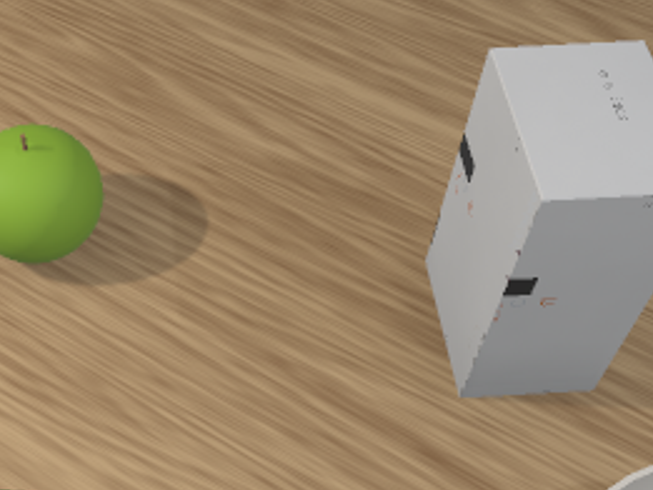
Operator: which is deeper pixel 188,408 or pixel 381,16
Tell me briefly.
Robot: Comparing how far pixel 188,408 and pixel 381,16 are from the camera, the farther is pixel 381,16.
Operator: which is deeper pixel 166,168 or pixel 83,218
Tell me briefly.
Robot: Comparing how far pixel 166,168 and pixel 83,218 are from the camera, the farther is pixel 166,168.
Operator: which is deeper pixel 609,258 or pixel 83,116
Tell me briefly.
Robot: Comparing how far pixel 609,258 and pixel 83,116 are from the camera, the farther is pixel 83,116.
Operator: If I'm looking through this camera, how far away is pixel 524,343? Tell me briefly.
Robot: Pixel 524,343 lies at roughly 20.7 in from the camera.
